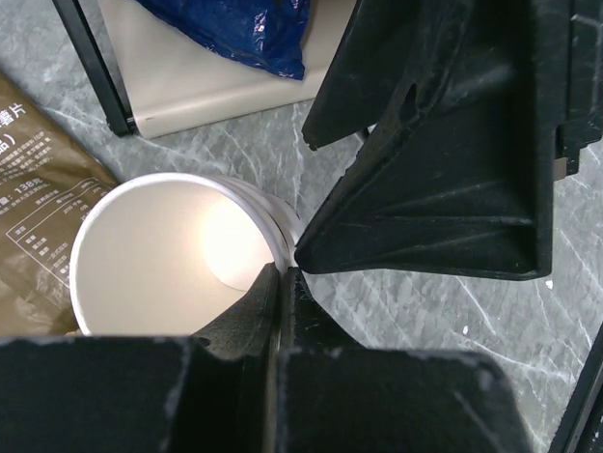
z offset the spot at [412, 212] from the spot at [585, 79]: 1.8 inches.
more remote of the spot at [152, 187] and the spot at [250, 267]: The spot at [250, 267].
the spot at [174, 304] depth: 7.2 inches.
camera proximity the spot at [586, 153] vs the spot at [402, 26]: The spot at [402, 26].
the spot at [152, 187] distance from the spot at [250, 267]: 3.0 inches.
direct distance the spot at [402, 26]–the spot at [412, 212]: 3.7 inches.
